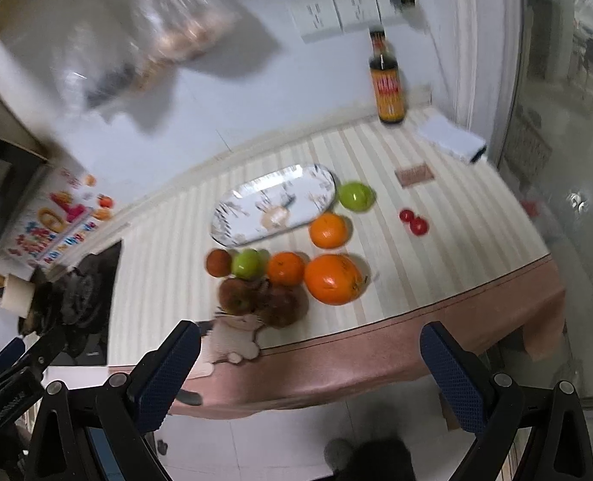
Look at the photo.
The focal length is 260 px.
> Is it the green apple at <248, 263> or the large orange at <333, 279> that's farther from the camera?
That's the green apple.
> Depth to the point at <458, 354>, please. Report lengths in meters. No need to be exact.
0.08 meters.
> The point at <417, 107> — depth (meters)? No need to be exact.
It's about 0.58 meters away.
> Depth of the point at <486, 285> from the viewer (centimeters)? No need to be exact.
The depth is 33 centimeters.
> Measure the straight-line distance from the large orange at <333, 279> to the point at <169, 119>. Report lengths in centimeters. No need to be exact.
Looks like 51 centimeters.
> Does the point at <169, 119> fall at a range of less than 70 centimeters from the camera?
yes
